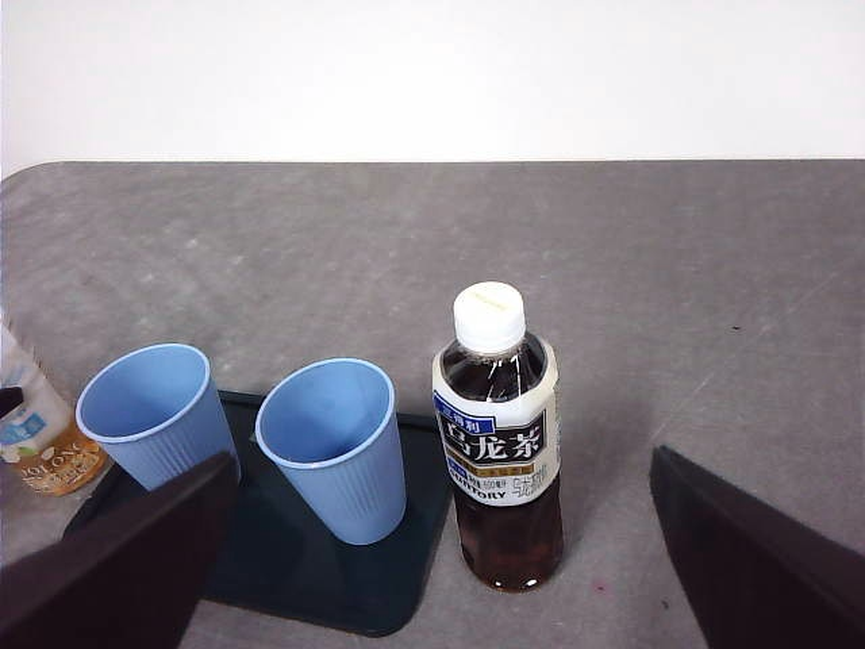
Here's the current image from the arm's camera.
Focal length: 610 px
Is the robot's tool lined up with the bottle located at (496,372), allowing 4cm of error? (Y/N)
N
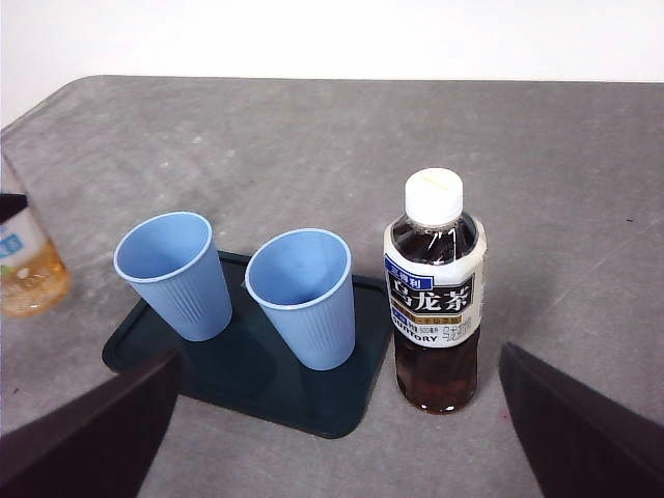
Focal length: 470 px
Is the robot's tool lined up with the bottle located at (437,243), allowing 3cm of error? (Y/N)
N
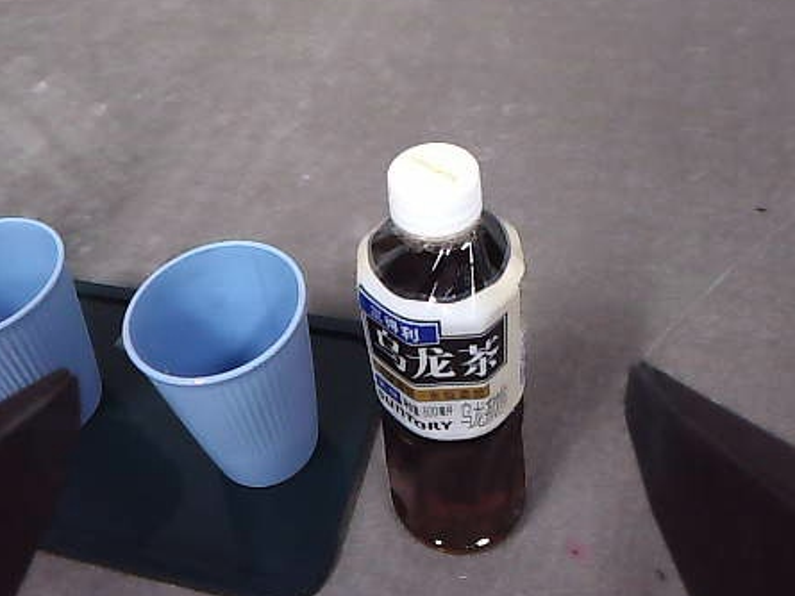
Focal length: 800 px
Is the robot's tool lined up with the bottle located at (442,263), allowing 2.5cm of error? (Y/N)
N
